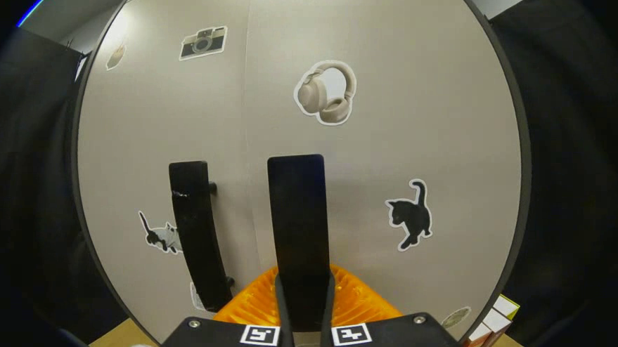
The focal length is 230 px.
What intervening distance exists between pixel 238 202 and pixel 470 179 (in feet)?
0.648

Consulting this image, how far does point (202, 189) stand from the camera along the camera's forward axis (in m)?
0.135

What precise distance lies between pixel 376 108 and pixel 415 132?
38 millimetres

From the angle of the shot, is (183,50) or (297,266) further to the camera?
(183,50)

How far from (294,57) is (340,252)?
0.605 feet

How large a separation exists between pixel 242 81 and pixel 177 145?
0.086 meters

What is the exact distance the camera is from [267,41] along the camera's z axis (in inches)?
6.53

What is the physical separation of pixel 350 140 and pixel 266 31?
139mm

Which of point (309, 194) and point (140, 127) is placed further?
point (140, 127)

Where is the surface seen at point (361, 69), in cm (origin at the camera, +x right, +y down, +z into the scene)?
(4.3, -9.5, 16.2)

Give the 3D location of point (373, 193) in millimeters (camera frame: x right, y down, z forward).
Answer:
(49, 17, 164)

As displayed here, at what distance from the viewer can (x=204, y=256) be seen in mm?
137

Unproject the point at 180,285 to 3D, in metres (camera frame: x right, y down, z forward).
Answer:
(-0.131, 0.134, 0.178)

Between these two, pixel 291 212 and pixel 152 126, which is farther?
pixel 152 126

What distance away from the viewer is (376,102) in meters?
0.162

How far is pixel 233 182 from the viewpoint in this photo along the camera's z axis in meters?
0.170

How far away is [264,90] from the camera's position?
16.7 centimetres

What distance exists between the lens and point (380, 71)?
0.161 metres

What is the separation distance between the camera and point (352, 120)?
163mm

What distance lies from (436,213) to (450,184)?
0.029 m

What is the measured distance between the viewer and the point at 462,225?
0.162 metres
